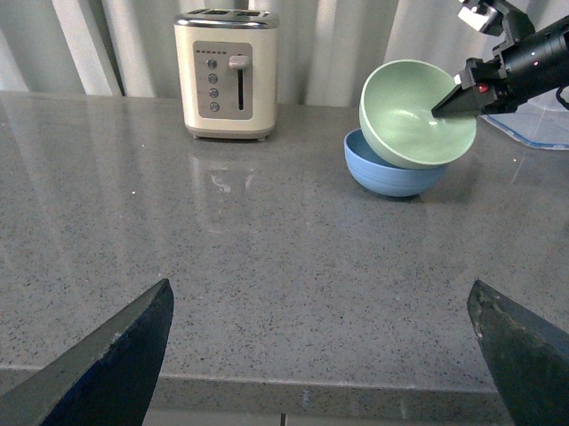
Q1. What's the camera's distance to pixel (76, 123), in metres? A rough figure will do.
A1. Around 0.66 m.

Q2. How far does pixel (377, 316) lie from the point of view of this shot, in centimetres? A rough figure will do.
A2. 28 cm.

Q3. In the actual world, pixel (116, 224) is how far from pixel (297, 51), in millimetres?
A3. roughly 570 mm

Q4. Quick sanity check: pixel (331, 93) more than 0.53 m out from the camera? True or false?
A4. True.

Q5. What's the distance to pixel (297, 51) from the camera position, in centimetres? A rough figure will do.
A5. Its depth is about 76 cm.

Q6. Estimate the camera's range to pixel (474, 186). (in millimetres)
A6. The camera is 489 mm from pixel (474, 186).

